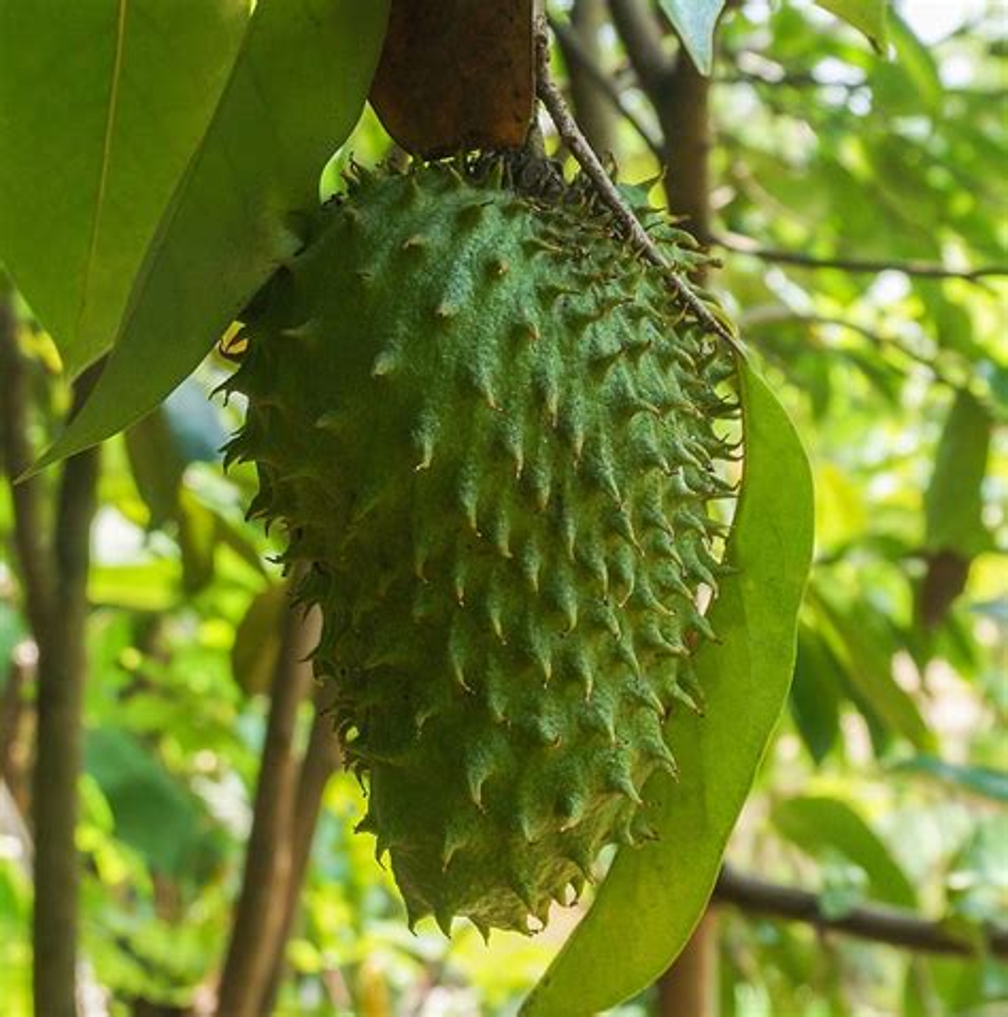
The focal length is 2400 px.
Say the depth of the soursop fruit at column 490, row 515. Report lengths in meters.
In camera coordinates, the soursop fruit at column 490, row 515 has a depth of 0.667 m.
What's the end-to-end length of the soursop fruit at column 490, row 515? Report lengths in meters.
The longest side of the soursop fruit at column 490, row 515 is approximately 0.214 m.
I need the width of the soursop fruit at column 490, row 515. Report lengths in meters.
The soursop fruit at column 490, row 515 measures 0.133 m across.
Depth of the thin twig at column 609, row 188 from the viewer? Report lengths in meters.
The estimated depth of the thin twig at column 609, row 188 from the camera is 0.679 m.
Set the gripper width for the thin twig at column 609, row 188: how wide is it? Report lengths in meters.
Width-wise, the thin twig at column 609, row 188 comes in at 0.004 m.
